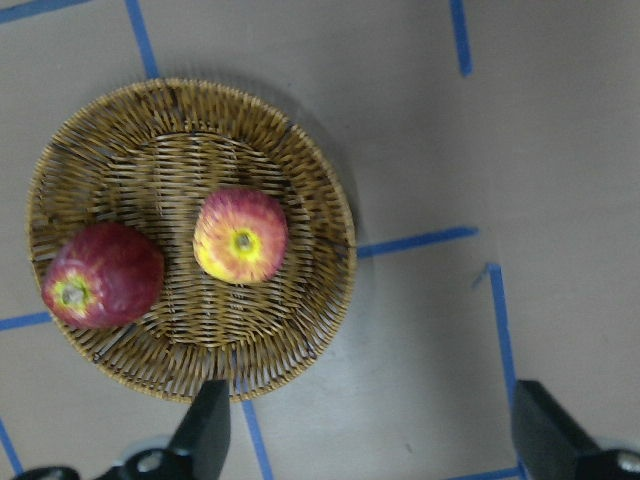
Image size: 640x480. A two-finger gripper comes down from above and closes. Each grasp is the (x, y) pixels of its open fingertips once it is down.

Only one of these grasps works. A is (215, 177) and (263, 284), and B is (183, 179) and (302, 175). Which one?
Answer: A

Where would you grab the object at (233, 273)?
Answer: [[194, 195], [293, 264]]

